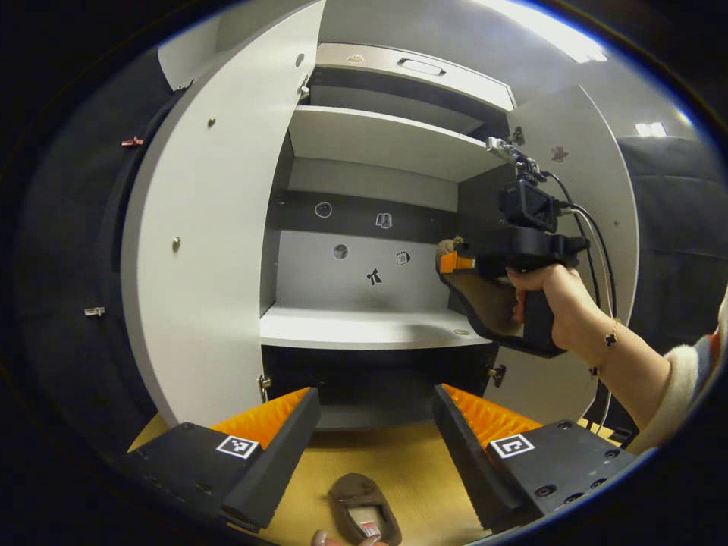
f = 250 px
> what is distance of the surface at (244, 123) to the camera
Roughly is fine.
17 cm
> what is distance of the surface at (391, 324) to the camera
Roughly is fine.
49 cm
> what is distance of the surface at (434, 313) to the camera
Roughly is fine.
62 cm
> what is distance of the surface at (563, 221) to the camera
Roughly is fine.
30 cm
> what is distance of the surface at (361, 128) to the camera
Roughly is fine.
42 cm
